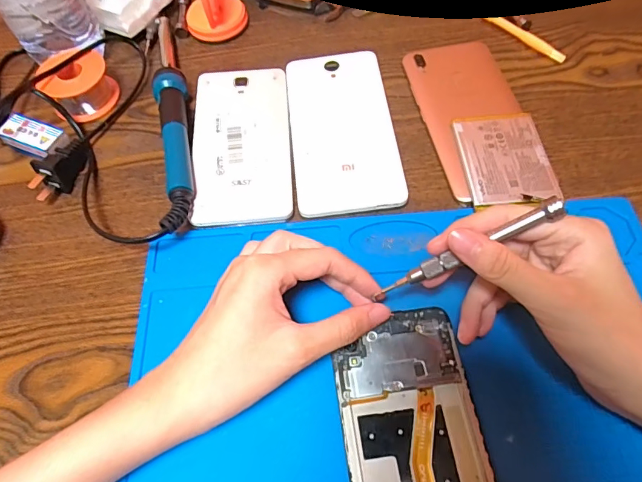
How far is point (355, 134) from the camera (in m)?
0.334
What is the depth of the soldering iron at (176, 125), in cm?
34.6
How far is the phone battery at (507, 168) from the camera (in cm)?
31.2
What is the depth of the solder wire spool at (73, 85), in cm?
36.3
